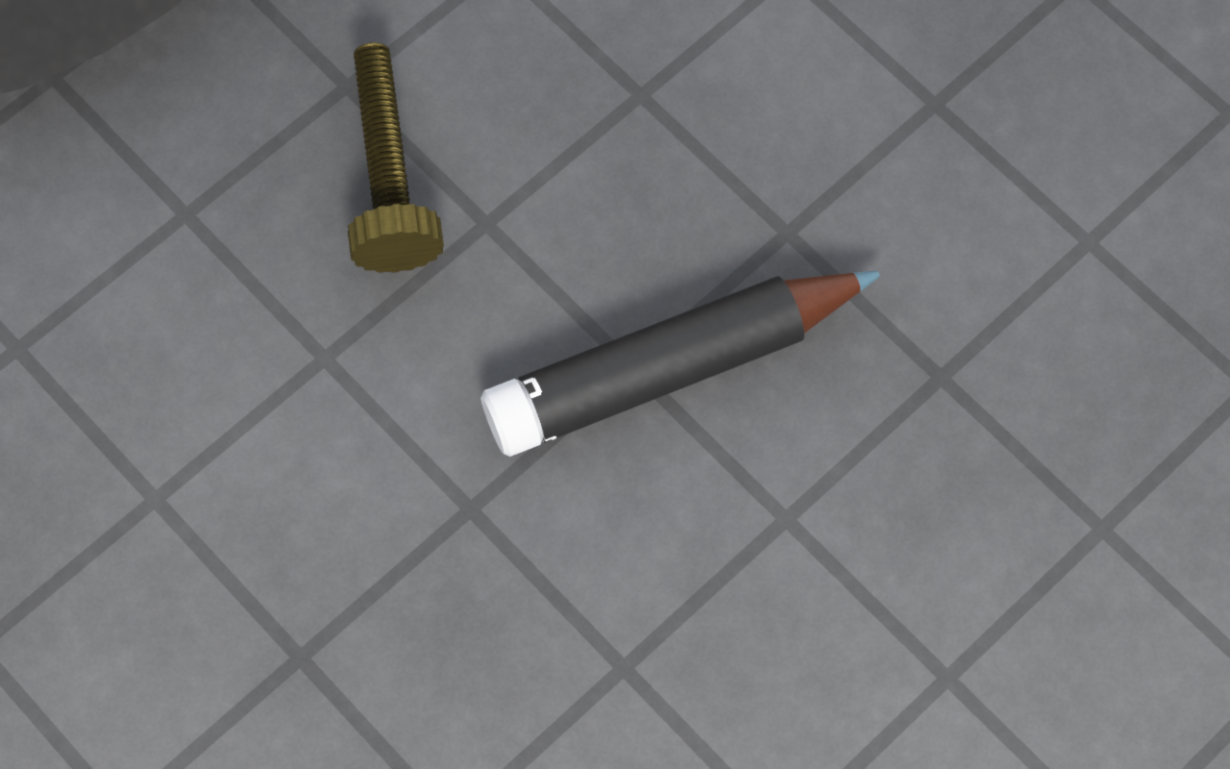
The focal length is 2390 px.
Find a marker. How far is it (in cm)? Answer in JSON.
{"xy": [662, 358], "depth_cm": 47.6}
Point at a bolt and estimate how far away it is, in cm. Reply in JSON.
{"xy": [392, 215], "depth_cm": 48.2}
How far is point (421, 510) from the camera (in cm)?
47.8
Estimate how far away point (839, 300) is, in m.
0.49
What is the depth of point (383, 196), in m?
0.49
